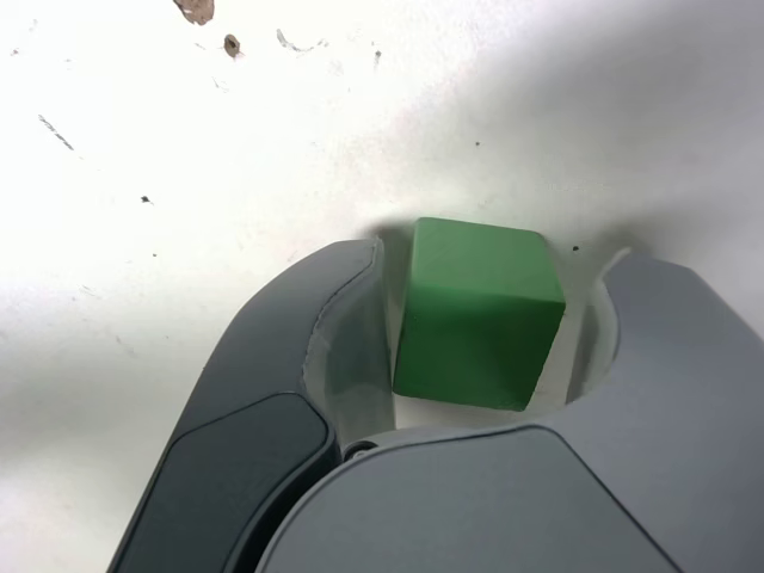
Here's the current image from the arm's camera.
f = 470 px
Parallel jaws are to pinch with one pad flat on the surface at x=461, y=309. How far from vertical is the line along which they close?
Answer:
~6 degrees
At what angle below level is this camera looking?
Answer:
~57 degrees
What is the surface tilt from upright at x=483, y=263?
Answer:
~1 degree
